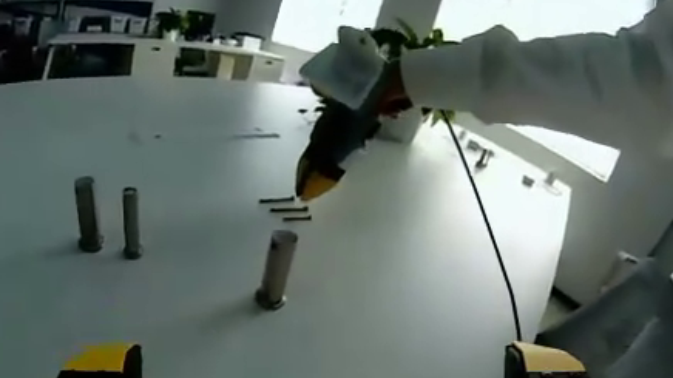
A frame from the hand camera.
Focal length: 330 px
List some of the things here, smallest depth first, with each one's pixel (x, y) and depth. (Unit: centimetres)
1. metal cylinder: [130, 205], 22.9 cm
2. metal cylinder: [91, 241], 23.6 cm
3. metal cylinder: [269, 295], 24.9 cm
4. white desk: [152, 57], 237.6 cm
5. green potted plant: [170, 23], 265.7 cm
6. white storage box: [138, 25], 385.6 cm

